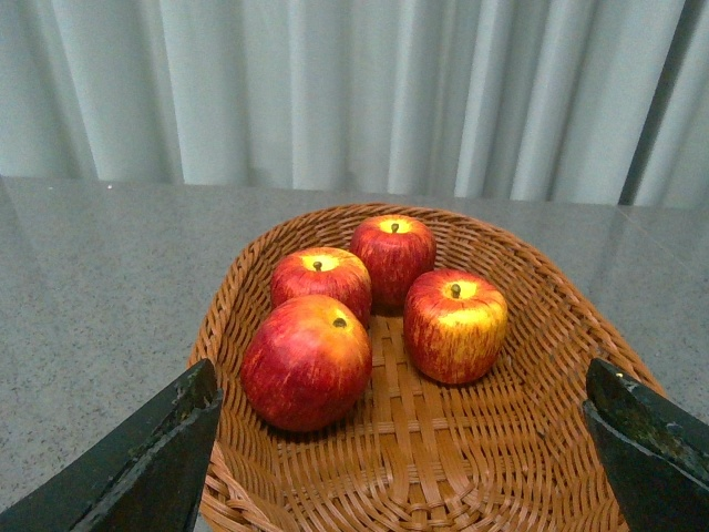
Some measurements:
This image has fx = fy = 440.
shift to point the jaws at the wicker basket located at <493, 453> (centimeters) ... right 7.0, down 14.5
required lateral move for the red apple located at <334, 272> ... left
remaining stroke from the fingertips to the wicker basket (centimeters) ... 8.8
